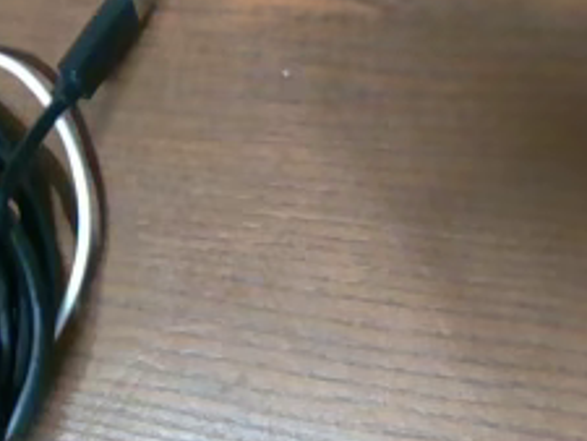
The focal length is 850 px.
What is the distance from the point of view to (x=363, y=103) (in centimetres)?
23.2

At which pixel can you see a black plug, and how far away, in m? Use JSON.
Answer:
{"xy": [126, 11], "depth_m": 0.240}

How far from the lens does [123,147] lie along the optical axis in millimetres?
244

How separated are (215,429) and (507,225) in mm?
95

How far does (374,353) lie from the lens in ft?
0.73

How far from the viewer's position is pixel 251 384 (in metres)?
0.23

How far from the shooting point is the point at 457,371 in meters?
0.22

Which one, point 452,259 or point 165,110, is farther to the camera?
point 165,110

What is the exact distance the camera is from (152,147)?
242mm

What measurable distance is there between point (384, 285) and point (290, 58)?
6.8 centimetres

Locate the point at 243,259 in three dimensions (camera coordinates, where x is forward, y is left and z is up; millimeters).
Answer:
(232, 13, -11)

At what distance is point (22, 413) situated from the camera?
22.0 cm

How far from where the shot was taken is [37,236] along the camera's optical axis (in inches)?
9.32

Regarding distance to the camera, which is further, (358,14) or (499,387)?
(358,14)

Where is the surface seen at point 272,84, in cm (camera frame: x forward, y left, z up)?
(23.8, 0.6, 3.7)

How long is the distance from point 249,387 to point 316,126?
0.240ft

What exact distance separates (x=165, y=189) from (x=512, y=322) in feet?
0.33
